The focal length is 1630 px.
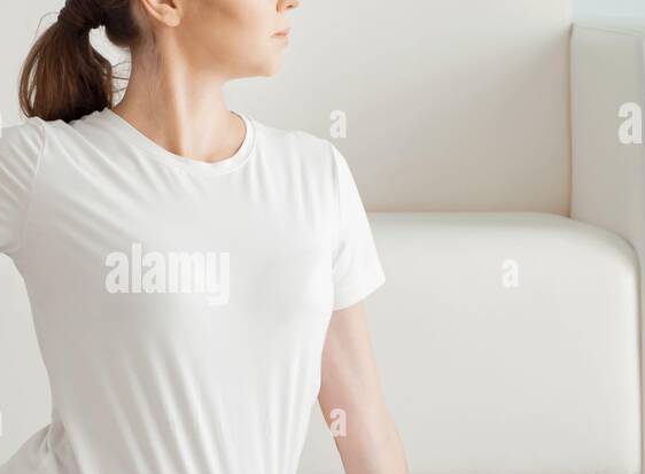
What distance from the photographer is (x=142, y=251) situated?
137 centimetres

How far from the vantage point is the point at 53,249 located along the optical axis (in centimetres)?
140

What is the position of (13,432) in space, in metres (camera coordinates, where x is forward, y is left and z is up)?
(2.18, 0.42, -0.26)

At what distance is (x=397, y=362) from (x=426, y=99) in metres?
0.65

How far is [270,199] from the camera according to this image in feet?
4.75

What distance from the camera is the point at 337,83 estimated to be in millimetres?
2740

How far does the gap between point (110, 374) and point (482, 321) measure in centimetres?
96

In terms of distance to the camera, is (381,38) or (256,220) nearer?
(256,220)

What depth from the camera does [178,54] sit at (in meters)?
1.46

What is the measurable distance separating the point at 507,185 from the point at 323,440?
2.28 ft

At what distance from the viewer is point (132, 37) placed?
4.85ft

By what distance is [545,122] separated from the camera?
9.01 feet

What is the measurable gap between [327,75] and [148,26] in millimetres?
1285

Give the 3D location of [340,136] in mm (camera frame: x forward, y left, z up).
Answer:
(2726, -28, 166)

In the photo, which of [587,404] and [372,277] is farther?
[587,404]

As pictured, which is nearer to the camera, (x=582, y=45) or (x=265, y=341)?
(x=265, y=341)

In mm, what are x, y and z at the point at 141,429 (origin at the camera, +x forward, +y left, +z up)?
(1381, 154, -164)

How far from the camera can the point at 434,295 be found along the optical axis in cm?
225

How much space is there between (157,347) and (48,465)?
152mm

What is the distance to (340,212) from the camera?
151cm

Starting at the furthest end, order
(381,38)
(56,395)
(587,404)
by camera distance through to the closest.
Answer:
(381,38), (587,404), (56,395)

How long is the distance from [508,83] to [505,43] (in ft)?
0.22

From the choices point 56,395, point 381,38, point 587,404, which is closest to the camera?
point 56,395
